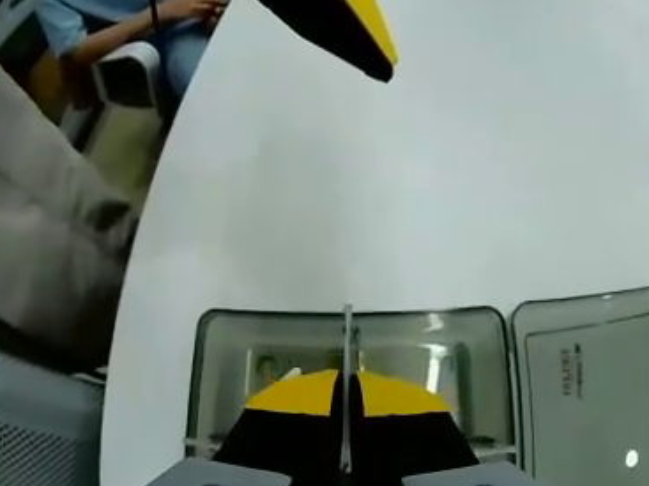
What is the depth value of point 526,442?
11.2 cm
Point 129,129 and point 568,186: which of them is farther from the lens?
point 129,129
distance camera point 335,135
23.6 cm
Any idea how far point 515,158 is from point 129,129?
155.7 cm
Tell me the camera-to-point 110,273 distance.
27.6 cm
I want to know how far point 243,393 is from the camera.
16.3 cm
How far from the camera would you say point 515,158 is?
21.0 cm
